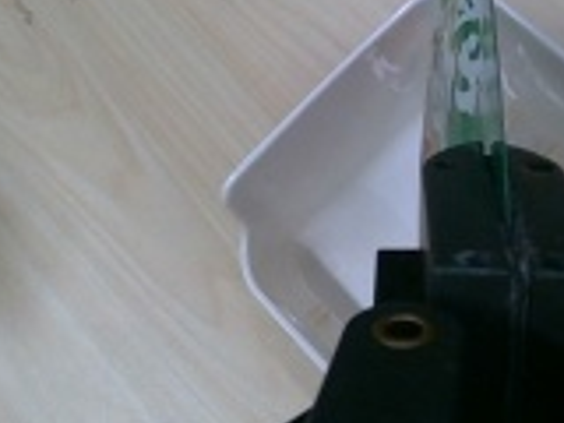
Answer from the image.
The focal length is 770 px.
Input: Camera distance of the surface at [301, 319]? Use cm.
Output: 33.3 cm.
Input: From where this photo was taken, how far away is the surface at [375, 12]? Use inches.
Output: 14.8 in.
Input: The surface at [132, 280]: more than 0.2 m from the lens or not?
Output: Yes.
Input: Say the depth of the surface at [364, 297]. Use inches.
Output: 13.8 in.
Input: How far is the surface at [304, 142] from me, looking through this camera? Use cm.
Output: 29.7 cm.
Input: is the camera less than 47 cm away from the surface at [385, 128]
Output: Yes.
